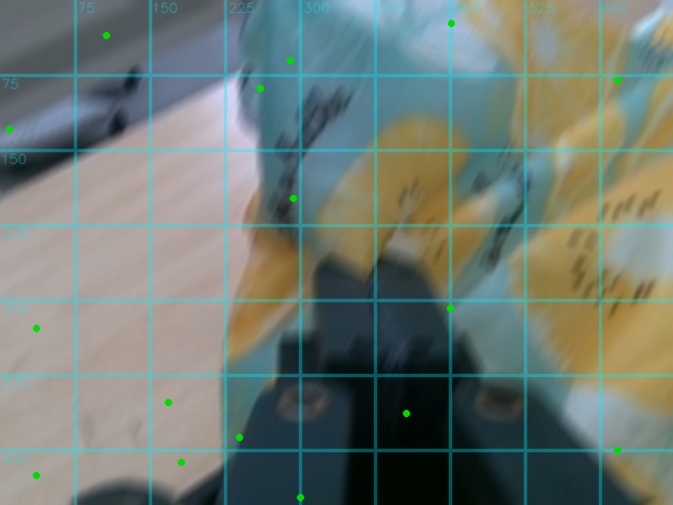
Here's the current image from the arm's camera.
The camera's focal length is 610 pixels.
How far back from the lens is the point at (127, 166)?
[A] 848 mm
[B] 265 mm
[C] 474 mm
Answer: [C]
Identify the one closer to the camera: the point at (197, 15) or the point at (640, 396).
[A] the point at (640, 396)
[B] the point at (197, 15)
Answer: [A]
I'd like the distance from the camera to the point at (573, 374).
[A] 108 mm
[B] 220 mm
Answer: [A]
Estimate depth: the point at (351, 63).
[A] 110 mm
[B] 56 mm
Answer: [A]
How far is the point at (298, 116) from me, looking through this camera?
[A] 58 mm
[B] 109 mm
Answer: [B]
